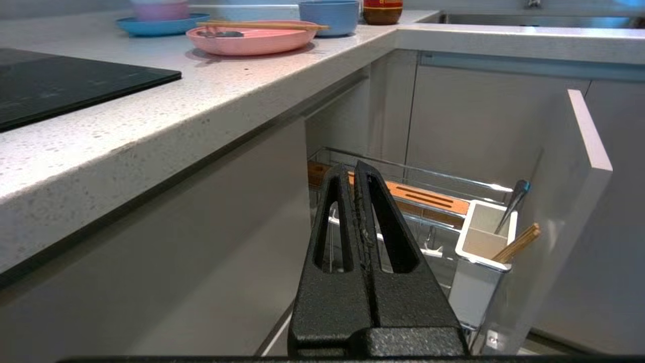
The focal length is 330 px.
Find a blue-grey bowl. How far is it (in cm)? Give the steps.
Pixel: (328, 17)
Edges: (300, 19), (358, 19)
Apparent span = 358 − 300 = 58 px
Physical span ≈ 10.8 cm
Depth = focal length × physical span ÷ apparent span = 330 × 10.8 ÷ 58 = 61.4 cm
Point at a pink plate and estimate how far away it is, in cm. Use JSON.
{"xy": [252, 43], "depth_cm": 44.0}
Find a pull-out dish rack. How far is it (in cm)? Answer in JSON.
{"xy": [412, 172], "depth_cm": 83.3}
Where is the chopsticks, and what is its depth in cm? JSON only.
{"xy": [262, 24], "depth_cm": 55.7}
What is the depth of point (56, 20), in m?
0.657
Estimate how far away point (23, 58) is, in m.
0.447
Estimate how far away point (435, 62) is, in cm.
67.8
